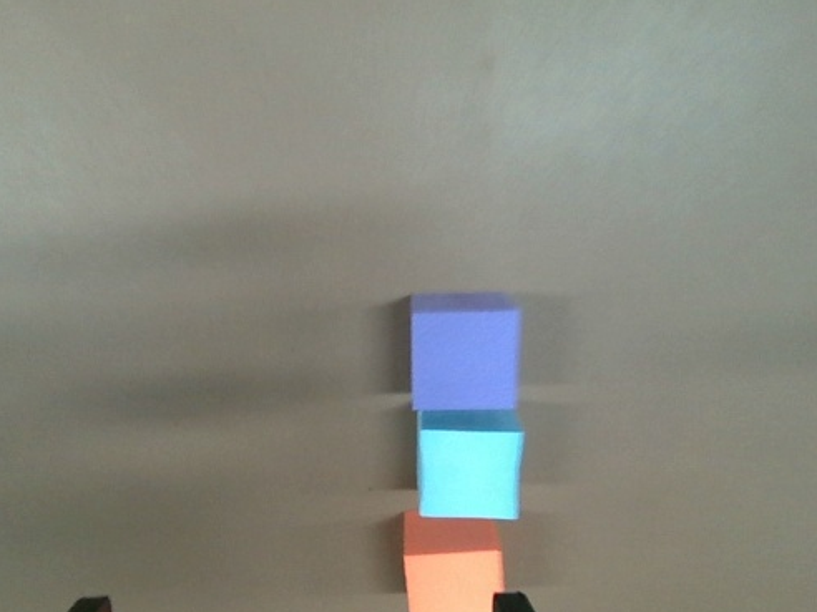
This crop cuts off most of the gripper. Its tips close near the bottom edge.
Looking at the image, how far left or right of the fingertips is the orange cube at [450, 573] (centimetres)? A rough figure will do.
right: 8
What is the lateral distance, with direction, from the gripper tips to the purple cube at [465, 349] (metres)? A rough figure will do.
right: 0.08
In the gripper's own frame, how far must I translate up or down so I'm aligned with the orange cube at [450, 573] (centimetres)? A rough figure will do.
down: 10
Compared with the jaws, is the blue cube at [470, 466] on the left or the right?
right
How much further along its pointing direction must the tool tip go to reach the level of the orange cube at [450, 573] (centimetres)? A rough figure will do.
24
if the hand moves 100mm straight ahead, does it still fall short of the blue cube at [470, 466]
yes
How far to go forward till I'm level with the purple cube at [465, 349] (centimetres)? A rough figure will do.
20
